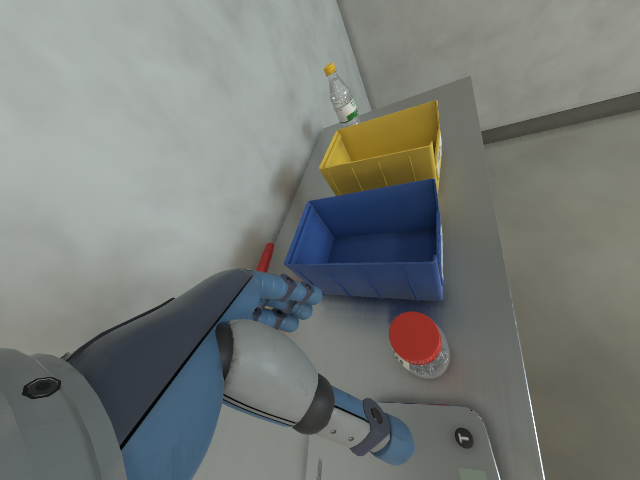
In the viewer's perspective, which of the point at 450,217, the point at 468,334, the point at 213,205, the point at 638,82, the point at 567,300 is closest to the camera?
the point at 468,334

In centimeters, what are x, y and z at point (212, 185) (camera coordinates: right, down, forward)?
(-23.5, -11.9, 51.3)

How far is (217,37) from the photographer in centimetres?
54.9

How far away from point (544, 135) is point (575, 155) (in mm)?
235

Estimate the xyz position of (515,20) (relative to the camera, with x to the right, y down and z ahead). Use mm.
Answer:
(899, -1009, 1079)

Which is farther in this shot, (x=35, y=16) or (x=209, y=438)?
(x=35, y=16)

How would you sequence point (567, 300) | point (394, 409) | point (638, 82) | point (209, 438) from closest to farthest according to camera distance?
point (209, 438), point (394, 409), point (567, 300), point (638, 82)

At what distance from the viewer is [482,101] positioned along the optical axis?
137.0 cm

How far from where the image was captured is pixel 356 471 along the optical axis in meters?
0.284

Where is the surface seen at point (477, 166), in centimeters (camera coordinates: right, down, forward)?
(32.7, -15.2, 48.7)

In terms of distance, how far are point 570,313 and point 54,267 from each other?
4.714 ft

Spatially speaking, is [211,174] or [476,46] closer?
[211,174]

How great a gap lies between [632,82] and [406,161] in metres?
1.659

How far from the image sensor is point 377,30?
4.035ft

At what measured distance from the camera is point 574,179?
1164 mm

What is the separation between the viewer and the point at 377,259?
1.516 feet

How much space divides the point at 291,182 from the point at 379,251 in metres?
0.413

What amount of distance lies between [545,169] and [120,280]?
5.979 ft

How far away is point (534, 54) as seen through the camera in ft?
3.789

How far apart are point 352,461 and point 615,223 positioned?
1426mm

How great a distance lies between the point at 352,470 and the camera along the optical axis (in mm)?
286

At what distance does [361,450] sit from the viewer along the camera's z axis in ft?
0.295
